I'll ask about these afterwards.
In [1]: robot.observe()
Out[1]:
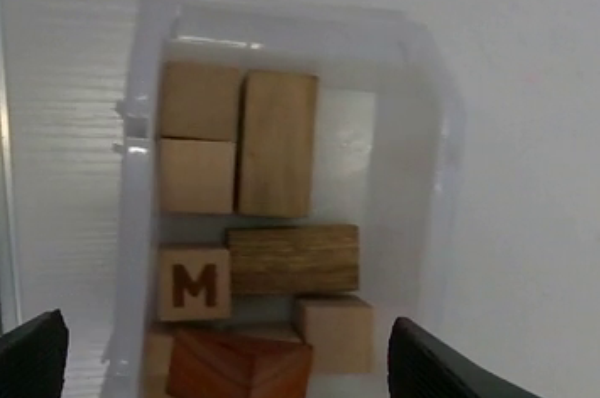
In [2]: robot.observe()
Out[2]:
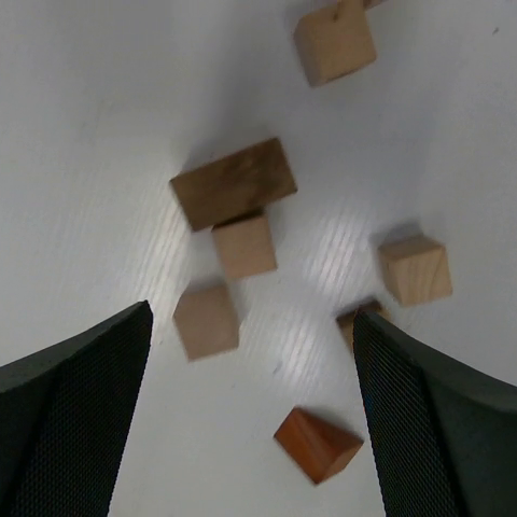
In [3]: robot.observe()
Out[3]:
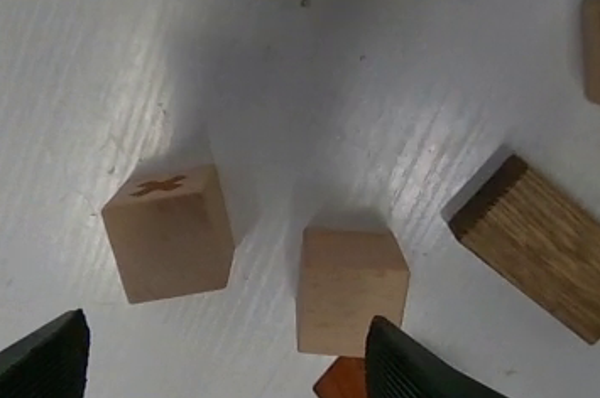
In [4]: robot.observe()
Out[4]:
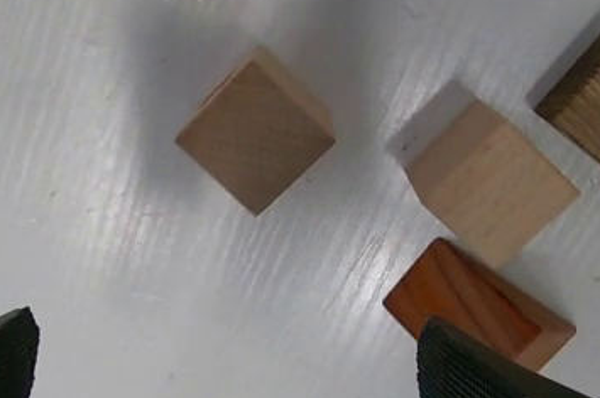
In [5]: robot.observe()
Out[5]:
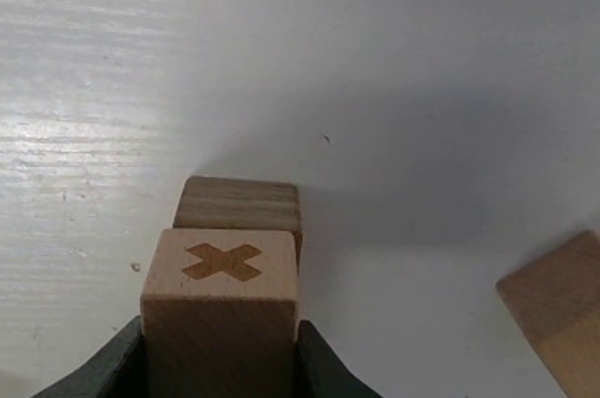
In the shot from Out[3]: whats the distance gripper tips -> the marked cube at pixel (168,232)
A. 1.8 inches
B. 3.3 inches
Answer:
A.
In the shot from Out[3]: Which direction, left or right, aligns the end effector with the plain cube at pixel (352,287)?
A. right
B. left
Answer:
A.
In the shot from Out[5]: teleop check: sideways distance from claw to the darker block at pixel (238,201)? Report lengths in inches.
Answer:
right 0.1 inches
